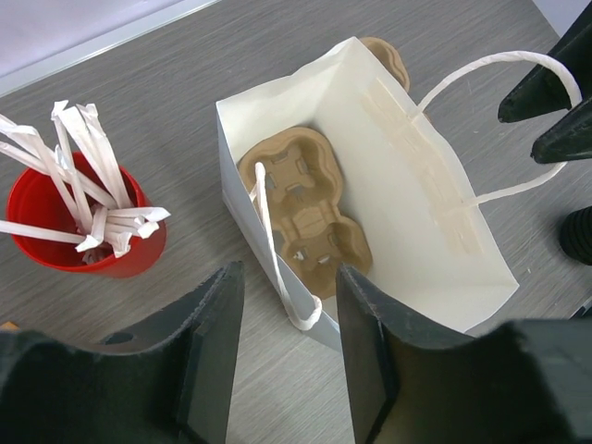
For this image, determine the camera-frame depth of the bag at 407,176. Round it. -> About 12 inches.
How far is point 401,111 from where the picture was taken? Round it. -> About 11 inches.
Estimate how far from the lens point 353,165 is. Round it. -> About 15 inches.
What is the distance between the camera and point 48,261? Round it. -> About 12 inches.
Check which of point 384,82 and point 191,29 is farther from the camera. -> Point 191,29.
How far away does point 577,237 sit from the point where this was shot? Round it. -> About 21 inches.
